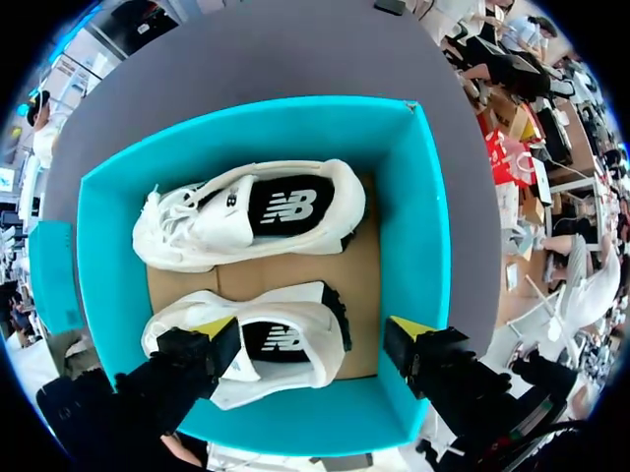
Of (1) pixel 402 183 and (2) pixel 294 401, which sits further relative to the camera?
(2) pixel 294 401

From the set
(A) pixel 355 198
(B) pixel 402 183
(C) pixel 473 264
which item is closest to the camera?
(A) pixel 355 198

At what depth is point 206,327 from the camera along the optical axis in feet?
0.270

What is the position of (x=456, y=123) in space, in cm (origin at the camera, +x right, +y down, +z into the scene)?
(24.3, -20.0, 25.0)

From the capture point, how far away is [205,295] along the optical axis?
236mm

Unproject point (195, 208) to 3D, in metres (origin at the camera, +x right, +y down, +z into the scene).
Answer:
(-0.107, -0.029, 0.166)

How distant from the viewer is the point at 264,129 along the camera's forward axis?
0.469ft

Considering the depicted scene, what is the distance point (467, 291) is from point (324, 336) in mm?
248

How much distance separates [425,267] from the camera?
0.444 ft

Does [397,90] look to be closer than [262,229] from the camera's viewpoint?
No

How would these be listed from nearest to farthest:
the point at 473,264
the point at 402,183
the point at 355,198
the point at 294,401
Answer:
the point at 355,198 → the point at 402,183 → the point at 294,401 → the point at 473,264

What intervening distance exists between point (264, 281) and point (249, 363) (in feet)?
0.368

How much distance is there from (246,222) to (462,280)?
0.300 metres

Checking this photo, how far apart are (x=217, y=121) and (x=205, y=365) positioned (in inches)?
5.88

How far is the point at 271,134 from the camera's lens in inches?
5.98

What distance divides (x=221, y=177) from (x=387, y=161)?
0.160 metres

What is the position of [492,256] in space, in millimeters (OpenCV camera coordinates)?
(296, 25, 248)

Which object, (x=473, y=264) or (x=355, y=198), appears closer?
(x=355, y=198)

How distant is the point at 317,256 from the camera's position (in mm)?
249

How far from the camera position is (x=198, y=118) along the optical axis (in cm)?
11.8

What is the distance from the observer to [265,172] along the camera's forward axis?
17.1 centimetres

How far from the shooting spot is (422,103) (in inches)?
9.91

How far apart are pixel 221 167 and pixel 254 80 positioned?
0.633 feet
